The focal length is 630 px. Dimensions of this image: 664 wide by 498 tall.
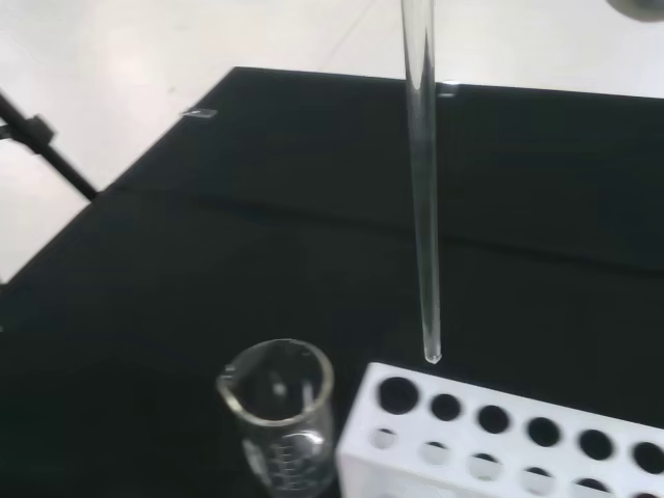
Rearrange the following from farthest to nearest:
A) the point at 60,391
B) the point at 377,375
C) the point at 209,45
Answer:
the point at 209,45 > the point at 60,391 > the point at 377,375

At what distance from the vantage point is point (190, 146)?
836 millimetres

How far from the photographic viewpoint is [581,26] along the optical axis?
225.3 centimetres

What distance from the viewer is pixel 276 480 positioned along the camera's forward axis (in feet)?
1.399

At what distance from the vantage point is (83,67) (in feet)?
9.258

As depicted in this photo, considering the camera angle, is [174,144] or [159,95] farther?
[159,95]

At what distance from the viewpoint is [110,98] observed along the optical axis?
102.31 inches

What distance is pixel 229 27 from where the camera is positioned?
3022 mm

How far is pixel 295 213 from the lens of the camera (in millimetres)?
702

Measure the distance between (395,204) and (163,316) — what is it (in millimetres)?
273

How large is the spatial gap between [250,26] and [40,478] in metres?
2.824

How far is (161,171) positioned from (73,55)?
2.486 metres

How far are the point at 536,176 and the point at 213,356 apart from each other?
0.407 metres

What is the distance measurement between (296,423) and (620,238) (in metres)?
0.401

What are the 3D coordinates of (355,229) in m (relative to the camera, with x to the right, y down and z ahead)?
(0.022, -0.021, 0.670)

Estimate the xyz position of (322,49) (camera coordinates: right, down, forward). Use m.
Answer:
(-0.056, -0.878, 2.777)

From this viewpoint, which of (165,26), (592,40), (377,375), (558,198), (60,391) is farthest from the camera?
(165,26)

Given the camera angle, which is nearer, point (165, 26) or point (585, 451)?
point (585, 451)

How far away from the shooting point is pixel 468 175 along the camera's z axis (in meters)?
0.725

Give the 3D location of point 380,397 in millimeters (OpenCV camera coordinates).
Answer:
(29, 94, 402)

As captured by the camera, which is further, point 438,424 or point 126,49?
point 126,49

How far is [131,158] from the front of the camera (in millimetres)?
2220

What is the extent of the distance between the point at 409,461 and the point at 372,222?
34.8 centimetres
